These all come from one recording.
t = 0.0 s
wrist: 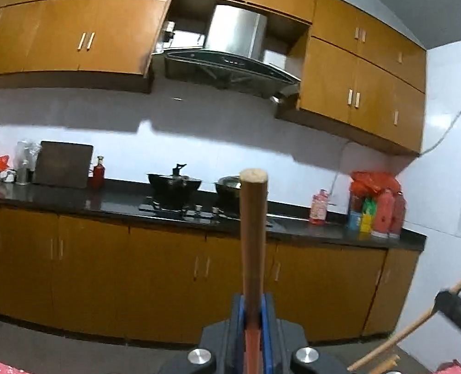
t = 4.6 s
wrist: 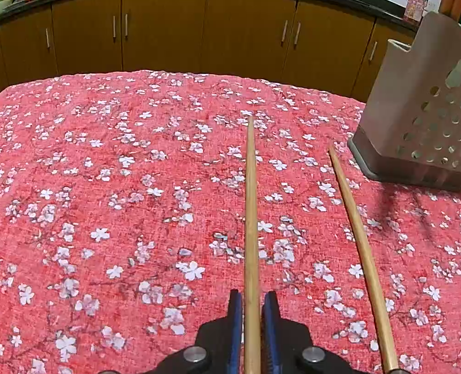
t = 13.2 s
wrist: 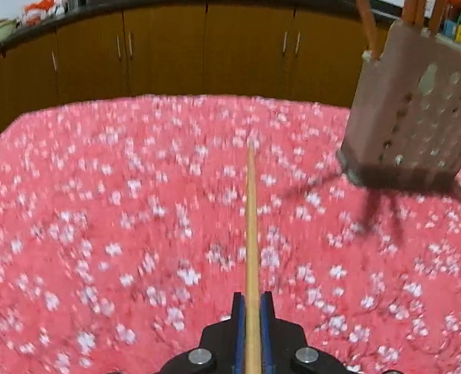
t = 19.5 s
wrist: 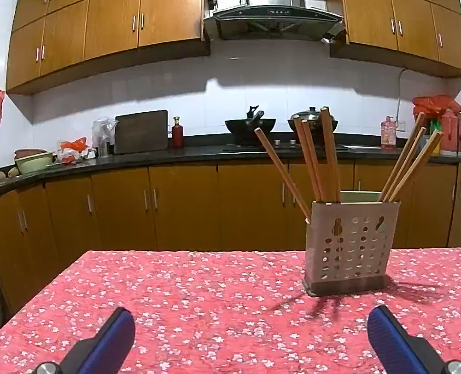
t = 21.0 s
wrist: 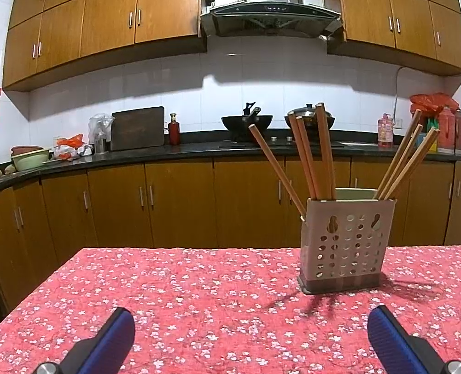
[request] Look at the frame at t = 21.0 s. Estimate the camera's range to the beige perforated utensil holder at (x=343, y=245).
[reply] 0.37 m
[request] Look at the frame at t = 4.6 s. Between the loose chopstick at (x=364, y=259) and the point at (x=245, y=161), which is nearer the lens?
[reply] The loose chopstick at (x=364, y=259)
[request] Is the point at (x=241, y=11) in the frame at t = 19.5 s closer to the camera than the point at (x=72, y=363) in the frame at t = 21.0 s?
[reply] No
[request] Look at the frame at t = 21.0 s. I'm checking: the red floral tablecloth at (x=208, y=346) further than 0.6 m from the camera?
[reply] No
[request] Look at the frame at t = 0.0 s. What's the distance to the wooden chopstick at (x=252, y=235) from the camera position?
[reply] 0.08 m
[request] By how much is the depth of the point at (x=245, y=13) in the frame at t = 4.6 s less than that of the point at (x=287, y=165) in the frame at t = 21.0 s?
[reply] 0.43 m
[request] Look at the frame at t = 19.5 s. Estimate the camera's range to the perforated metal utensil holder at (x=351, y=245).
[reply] 0.37 m
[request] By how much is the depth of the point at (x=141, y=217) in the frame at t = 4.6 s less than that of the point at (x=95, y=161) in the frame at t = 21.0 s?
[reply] 1.37 m
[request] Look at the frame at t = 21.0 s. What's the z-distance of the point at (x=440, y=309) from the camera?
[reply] 0.30 m
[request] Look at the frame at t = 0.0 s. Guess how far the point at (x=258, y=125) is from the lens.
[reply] 1.98 m
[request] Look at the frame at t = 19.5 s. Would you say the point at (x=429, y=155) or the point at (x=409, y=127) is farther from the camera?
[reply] The point at (x=409, y=127)
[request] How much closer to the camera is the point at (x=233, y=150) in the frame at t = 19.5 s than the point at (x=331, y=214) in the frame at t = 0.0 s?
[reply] 0.55 m
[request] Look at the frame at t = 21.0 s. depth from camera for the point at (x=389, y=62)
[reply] 1.85 m
